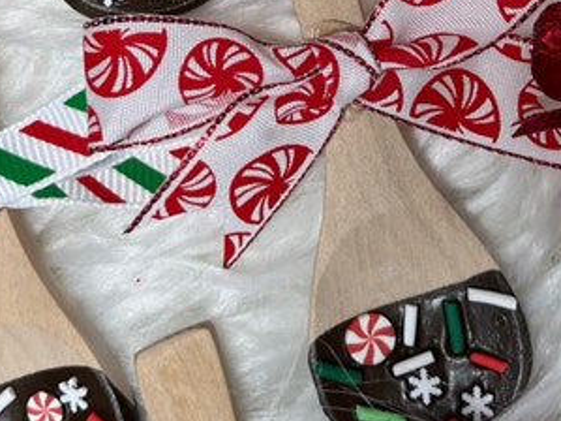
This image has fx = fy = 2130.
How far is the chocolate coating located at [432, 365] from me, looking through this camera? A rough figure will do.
~28 cm.
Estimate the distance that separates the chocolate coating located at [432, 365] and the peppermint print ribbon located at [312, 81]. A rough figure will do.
~4 cm.
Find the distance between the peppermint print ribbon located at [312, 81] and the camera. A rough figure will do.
~28 cm.
